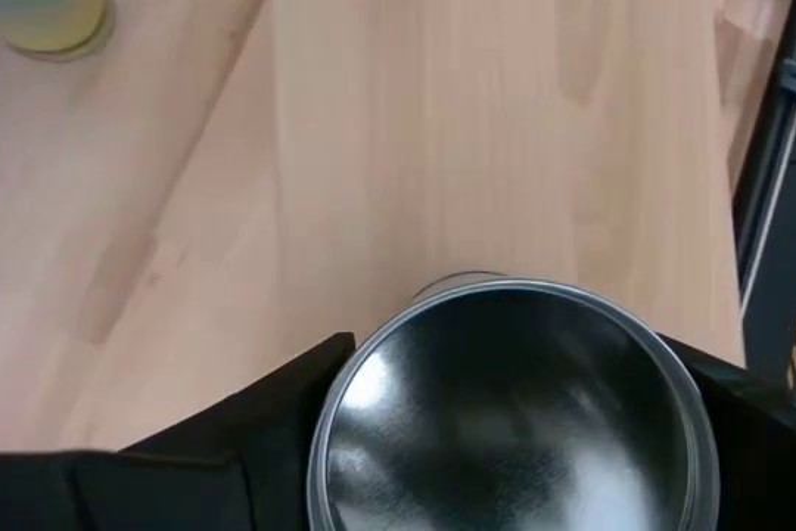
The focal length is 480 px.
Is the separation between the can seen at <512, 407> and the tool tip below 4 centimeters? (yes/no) yes
